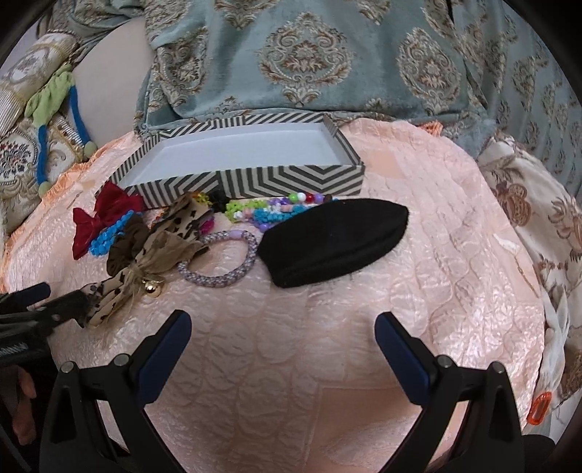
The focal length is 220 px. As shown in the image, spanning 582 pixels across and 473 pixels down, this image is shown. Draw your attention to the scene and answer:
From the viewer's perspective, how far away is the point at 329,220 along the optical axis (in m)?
0.148

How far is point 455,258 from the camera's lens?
0.151 metres

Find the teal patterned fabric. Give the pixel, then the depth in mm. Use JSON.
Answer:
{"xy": [309, 58], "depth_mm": 353}

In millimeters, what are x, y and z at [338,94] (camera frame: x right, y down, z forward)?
(121, -330, 381)

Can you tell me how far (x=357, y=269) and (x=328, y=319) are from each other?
42 millimetres

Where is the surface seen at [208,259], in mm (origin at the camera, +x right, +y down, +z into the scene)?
(-58, 9, 170)

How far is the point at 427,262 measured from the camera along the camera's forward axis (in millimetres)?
154

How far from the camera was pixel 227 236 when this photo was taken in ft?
0.605

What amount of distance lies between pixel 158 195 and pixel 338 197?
0.198 metres

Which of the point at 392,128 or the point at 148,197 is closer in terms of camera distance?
the point at 148,197

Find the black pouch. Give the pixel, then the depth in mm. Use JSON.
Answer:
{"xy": [335, 242], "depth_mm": 141}

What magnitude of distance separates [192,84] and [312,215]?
54.8 cm

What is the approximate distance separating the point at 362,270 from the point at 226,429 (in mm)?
136

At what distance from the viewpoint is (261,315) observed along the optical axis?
0.133 m

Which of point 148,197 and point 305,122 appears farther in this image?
point 305,122

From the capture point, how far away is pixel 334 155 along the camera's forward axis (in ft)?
0.971

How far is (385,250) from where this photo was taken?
147 mm

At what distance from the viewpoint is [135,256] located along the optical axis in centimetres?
15.0

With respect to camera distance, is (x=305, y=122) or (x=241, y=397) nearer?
(x=241, y=397)
